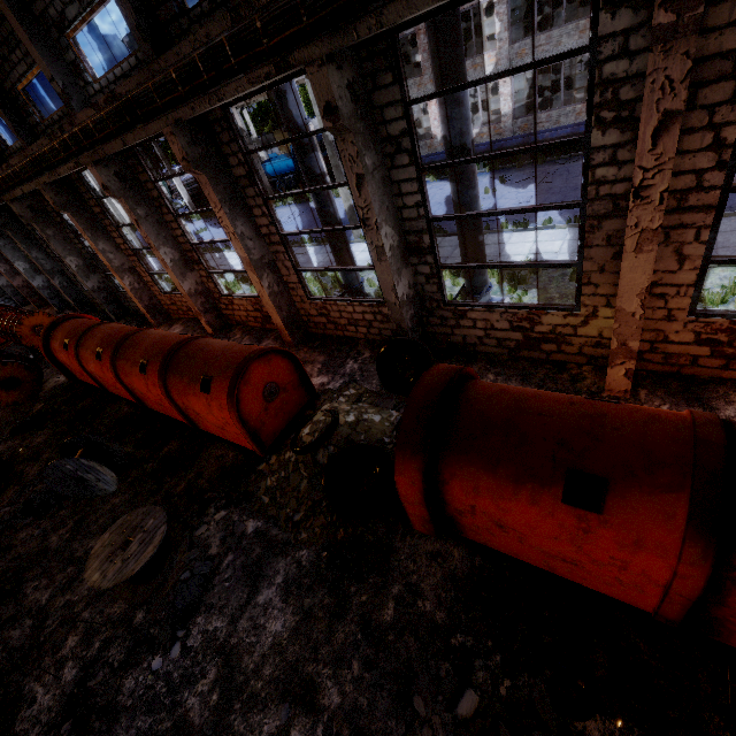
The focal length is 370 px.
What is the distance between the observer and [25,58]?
10.6 metres

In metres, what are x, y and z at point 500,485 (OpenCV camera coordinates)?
(1.68, 1.49, 4.66)

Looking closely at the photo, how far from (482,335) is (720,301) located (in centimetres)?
560

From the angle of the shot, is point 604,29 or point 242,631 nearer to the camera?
point 604,29

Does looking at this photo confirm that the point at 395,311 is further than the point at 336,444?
Yes

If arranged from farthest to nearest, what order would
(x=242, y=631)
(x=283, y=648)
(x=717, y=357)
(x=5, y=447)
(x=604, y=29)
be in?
(x=5, y=447), (x=717, y=357), (x=242, y=631), (x=283, y=648), (x=604, y=29)

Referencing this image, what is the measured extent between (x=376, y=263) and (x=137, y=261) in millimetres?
12732

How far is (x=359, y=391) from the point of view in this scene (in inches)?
375

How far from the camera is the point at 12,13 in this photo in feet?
29.5

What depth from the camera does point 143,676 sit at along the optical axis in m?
5.79

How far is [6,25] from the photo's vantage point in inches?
400

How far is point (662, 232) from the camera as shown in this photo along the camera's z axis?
571 centimetres

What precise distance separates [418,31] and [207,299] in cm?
2040

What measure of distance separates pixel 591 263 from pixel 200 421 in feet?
31.0

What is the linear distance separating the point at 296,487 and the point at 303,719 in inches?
141

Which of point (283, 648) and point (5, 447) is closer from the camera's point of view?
point (283, 648)

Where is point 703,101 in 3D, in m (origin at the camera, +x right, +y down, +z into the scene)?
(4.21, -3.34, 4.62)

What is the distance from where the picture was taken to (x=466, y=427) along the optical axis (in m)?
5.01

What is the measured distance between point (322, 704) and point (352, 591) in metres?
1.40

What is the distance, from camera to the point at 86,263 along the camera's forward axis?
18.2 metres

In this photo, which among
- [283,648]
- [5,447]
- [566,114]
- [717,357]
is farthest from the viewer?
[566,114]

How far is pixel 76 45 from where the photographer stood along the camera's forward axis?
31.2ft

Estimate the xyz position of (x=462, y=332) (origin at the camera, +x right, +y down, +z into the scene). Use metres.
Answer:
(2.34, -0.87, 9.08)
